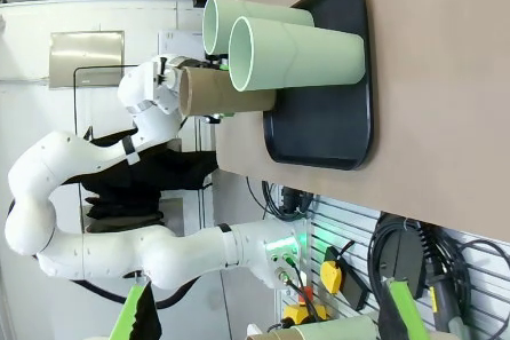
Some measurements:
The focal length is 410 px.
How long is the cup at (x=272, y=55) in reality (mm)? Leave out the unit. -> 171
gripper aperture needed for the cup at (x=272, y=55) (mm)? Leave out the unit. -> 74
Out of the cup at (x=272, y=55) and the tray, which is closer in? -> cup
